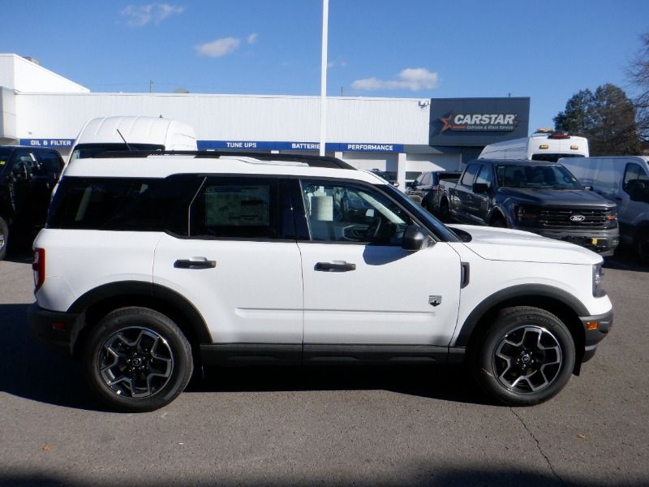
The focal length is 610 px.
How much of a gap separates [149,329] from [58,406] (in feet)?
3.16

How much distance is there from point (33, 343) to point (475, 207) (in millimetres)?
9164

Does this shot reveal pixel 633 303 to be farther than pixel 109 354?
Yes

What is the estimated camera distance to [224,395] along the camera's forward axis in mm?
4871

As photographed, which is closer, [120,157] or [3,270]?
[120,157]

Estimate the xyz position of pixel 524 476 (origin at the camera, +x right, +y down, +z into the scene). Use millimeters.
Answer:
(1196, 1395, 3654)

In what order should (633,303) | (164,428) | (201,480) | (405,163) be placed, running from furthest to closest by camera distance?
1. (405,163)
2. (633,303)
3. (164,428)
4. (201,480)

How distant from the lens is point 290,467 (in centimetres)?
372

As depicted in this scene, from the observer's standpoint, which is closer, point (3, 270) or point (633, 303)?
point (633, 303)

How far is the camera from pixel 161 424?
4.32 m

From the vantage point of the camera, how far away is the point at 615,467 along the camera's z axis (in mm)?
3758

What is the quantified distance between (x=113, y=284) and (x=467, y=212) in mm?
10254

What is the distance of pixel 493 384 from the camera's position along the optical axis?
461 centimetres

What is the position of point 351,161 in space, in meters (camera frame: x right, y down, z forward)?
(1.62, -4.86, 36.41)

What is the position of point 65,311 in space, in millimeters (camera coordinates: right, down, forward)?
(-1870, 489, 4410)

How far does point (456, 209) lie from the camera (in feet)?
47.6

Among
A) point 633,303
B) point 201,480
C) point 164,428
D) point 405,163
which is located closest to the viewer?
point 201,480

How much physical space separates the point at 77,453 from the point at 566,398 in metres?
3.66

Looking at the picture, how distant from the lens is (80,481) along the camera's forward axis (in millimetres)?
3523

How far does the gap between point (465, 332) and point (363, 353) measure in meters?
0.78

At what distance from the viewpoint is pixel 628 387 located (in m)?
5.14

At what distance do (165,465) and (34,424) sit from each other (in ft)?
3.96

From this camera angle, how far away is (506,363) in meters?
4.62
